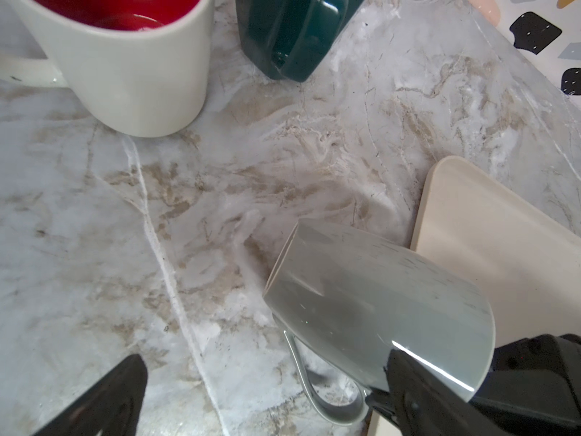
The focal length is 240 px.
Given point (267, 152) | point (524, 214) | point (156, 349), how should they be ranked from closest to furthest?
point (156, 349)
point (267, 152)
point (524, 214)

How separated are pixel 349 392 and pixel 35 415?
0.195 m

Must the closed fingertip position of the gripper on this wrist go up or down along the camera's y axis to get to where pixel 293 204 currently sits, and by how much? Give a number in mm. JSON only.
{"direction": "up", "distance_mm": 63}

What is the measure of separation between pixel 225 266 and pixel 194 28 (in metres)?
0.124

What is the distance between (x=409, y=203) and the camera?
0.767 ft

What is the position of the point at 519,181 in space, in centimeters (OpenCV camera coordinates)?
(25.0, -3.7, 29.6)

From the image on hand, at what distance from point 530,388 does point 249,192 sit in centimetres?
17.5

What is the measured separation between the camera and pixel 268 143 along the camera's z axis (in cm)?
19.1

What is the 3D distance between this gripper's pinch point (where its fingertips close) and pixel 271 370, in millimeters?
86

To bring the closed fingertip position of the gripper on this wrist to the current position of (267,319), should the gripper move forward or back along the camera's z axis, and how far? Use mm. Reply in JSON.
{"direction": "forward", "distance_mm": 77}

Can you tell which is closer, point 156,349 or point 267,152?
point 156,349

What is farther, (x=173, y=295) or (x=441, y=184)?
(x=441, y=184)

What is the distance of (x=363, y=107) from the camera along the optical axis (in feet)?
0.760

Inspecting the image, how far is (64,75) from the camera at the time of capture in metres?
0.114

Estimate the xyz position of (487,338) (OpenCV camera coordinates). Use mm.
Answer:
(84, 49, 112)

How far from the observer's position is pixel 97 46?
88 mm

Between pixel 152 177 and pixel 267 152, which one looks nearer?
pixel 152 177

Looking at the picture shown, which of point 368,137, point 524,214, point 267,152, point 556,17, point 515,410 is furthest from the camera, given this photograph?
point 556,17

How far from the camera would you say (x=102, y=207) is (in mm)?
142

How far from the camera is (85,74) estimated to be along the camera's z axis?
103 mm

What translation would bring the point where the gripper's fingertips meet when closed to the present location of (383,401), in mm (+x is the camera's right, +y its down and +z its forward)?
(53, 29, 27)

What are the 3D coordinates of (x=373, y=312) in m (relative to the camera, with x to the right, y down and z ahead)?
(0.035, 0.039, 0.108)

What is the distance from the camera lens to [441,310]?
0.111 metres

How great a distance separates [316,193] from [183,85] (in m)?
0.117

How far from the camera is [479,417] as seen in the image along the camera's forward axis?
0.066 meters

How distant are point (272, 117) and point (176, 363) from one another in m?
0.177

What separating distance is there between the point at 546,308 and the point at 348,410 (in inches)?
9.77
